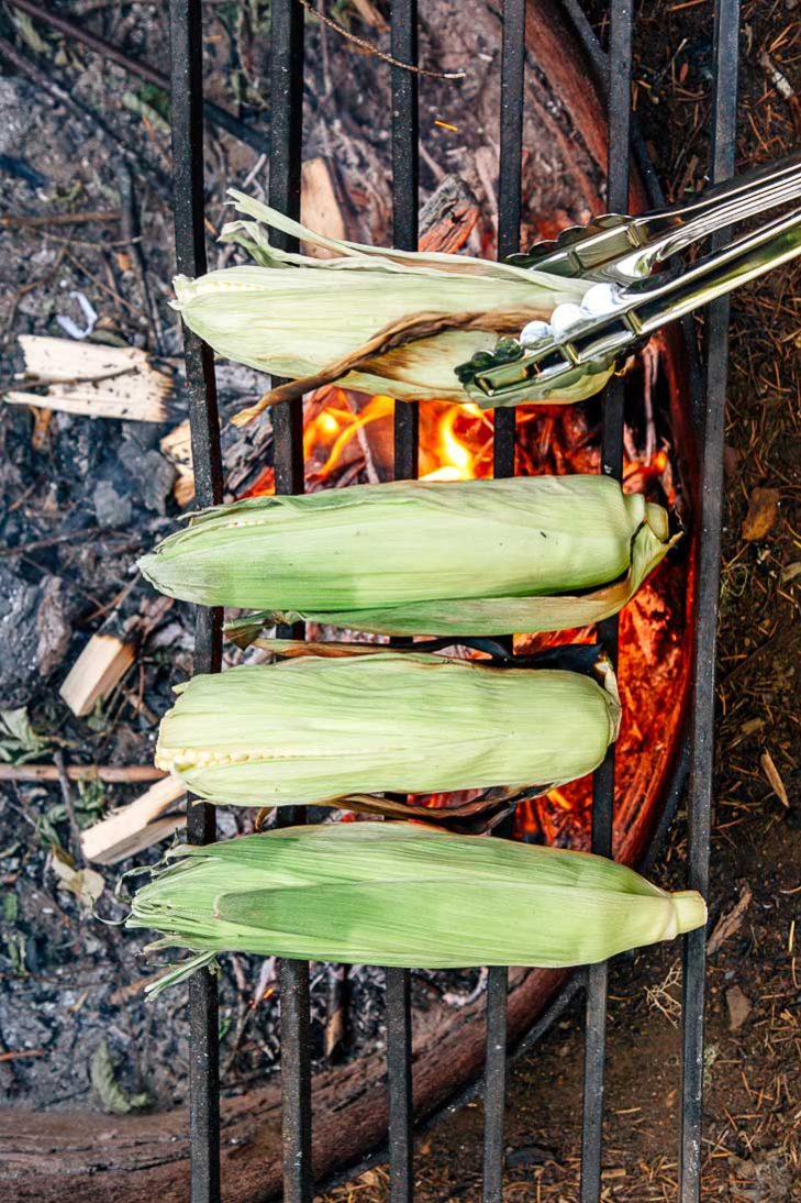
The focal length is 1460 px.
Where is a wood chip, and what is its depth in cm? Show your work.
Pixel: (320, 206)
Endpoints: (315, 158), (326, 257)
Apparent span = sqrt((326 - 315)^2 + (257 - 158)^2) = 100 px
Actual span: about 5.6 cm
Depth = focal length * actual span / apparent span = 1460 * 5.6 / 100 = 81.8 cm
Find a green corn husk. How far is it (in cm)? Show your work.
Pixel: (407, 898)
Endpoints: (137, 894), (704, 908)
Apparent span = sqrt((704 - 137)^2 + (908 - 894)^2) = 567 px
Actual span: about 24.9 cm
Depth = focal length * actual span / apparent span = 1460 * 24.9 / 567 = 64.1 cm
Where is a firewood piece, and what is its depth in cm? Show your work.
Pixel: (135, 824)
Endpoints: (86, 857), (186, 791)
Apparent span = sqrt((186 - 86)^2 + (857 - 791)^2) = 120 px
Actual span: about 6.8 cm
Depth = focal length * actual span / apparent span = 1460 * 6.8 / 120 = 82.7 cm
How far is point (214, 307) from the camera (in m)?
0.632
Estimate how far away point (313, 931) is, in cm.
63.1
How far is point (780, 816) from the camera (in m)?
0.784
